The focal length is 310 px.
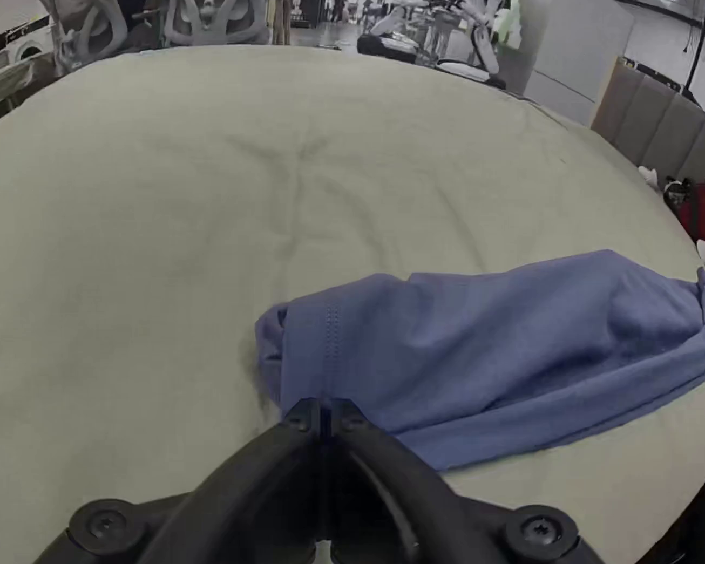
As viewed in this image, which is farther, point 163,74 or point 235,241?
point 163,74

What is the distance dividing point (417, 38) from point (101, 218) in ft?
14.387

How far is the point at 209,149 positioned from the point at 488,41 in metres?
3.204

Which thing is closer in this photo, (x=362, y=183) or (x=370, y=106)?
(x=362, y=183)

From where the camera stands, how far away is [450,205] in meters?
0.249

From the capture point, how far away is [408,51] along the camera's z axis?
9.371 feet

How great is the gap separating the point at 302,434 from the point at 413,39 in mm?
4435

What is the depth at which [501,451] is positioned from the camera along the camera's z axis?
0.390 ft

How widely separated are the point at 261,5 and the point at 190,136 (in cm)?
125.2

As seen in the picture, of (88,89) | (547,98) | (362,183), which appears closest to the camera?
(362,183)

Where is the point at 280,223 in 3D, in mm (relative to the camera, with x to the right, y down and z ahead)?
(-46, -38, 194)

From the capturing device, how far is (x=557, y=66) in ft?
6.910

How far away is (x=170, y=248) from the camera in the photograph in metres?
0.163

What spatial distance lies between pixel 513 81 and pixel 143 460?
12.531 ft

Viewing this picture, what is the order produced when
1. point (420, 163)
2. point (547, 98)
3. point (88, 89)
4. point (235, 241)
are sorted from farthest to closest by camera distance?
point (547, 98) → point (88, 89) → point (420, 163) → point (235, 241)

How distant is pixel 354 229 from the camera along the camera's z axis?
7.98 inches

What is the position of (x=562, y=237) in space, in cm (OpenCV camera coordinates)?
(21.0, -4.2, 26.1)

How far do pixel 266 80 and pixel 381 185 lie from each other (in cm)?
36.0

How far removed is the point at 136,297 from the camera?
137mm

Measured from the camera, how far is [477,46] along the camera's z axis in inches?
87.03

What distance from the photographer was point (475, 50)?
2348 millimetres

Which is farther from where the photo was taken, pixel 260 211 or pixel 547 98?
pixel 547 98

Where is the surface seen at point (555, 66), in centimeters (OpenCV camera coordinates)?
(207.1, -208.6, 211.6)
